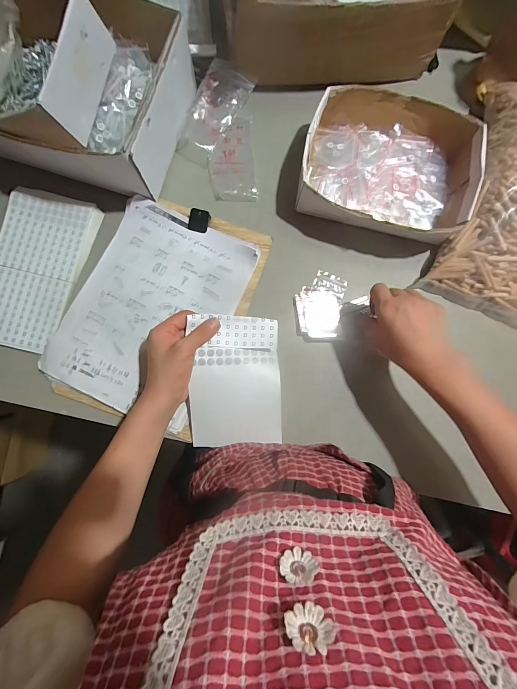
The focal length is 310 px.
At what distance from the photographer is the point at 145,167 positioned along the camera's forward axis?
0.446m

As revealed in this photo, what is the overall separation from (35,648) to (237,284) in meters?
0.402

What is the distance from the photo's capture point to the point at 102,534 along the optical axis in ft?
1.041

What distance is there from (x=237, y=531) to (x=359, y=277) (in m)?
0.383

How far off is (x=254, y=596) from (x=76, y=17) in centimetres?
59.0

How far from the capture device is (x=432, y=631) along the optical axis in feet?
0.552

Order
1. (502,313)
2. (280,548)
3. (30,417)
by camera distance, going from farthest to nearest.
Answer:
(30,417) → (502,313) → (280,548)

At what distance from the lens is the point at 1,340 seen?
42.8cm

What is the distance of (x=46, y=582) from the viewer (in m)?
0.288

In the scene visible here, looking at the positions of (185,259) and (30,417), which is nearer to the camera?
(185,259)

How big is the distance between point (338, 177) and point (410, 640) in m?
0.520

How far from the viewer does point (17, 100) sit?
42.1cm

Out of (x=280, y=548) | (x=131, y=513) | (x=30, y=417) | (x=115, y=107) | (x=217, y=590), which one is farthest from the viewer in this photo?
(x=30, y=417)

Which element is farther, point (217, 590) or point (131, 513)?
point (131, 513)

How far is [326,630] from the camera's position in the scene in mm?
167

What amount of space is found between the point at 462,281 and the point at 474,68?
402 millimetres

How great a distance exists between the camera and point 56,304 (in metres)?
0.441

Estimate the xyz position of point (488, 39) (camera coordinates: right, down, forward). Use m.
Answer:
(0.378, -0.502, 0.503)

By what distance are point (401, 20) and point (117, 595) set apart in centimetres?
70.1

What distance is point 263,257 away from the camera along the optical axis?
46.5 centimetres

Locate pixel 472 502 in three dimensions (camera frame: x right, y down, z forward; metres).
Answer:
(0.304, 0.224, 0.434)

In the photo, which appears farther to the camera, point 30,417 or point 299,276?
point 30,417

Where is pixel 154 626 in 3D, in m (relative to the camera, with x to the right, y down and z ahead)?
(-0.060, 0.161, 0.174)
